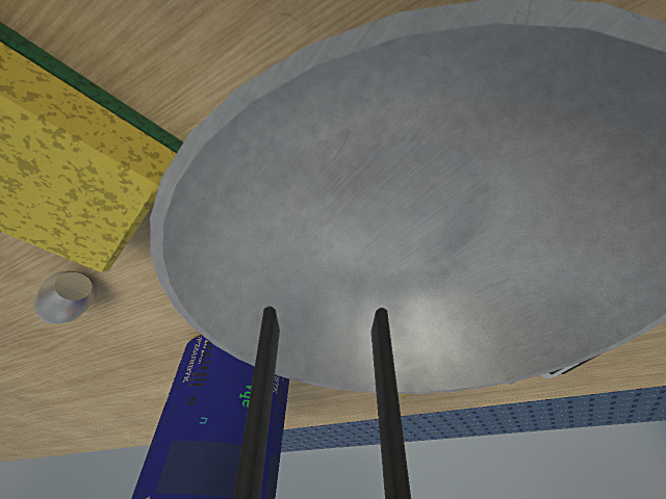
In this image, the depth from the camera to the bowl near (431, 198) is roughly 12.2 centimetres.
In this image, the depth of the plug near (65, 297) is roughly 15.5 centimetres.
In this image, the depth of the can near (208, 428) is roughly 16.9 centimetres.
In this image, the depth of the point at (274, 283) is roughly 14.0 centimetres.
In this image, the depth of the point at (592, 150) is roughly 8.9 centimetres.
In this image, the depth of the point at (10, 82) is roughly 8.1 centimetres.
